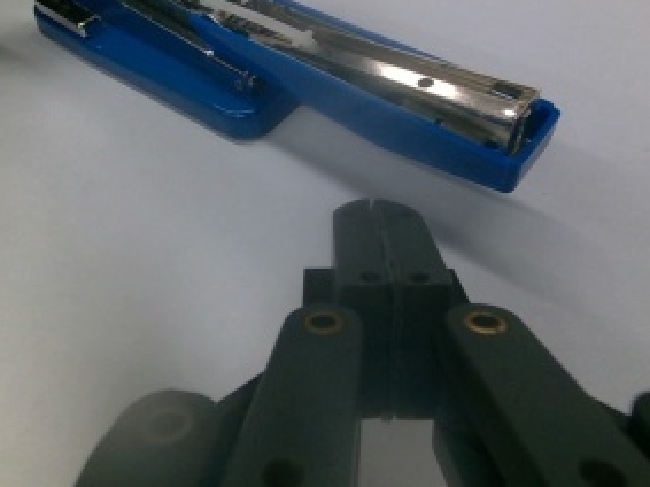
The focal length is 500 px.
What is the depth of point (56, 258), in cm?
14.6
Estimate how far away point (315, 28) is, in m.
0.149
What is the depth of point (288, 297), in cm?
13.4
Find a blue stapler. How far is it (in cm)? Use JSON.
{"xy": [235, 53], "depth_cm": 15.8}
